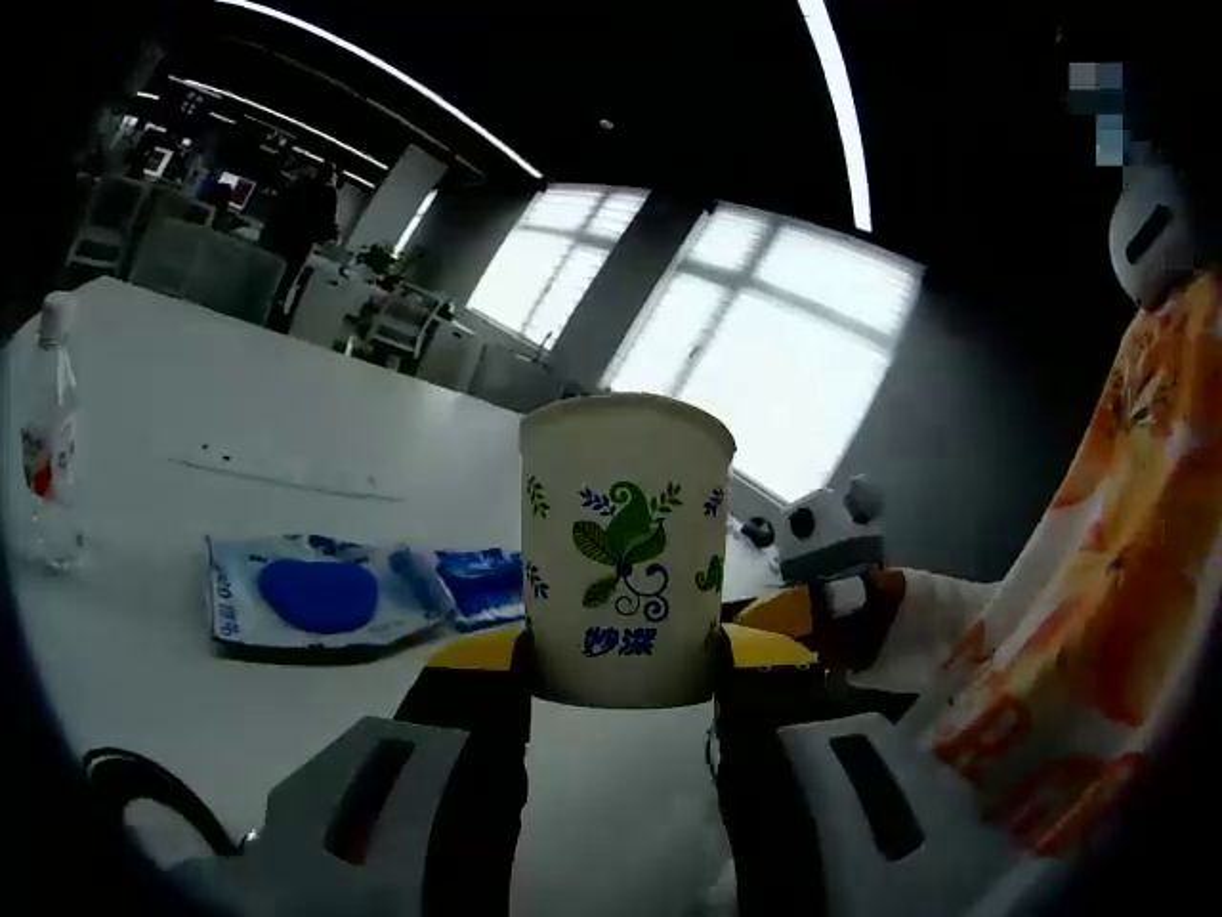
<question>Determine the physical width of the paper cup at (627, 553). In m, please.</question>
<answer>Maybe 0.054 metres.</answer>
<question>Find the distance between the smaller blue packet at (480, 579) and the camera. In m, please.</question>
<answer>0.375 metres or so.</answer>
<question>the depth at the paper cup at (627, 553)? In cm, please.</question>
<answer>About 9.3 centimetres.</answer>
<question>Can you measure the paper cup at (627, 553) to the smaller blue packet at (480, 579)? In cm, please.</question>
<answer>Somewhere around 33.4 centimetres.</answer>
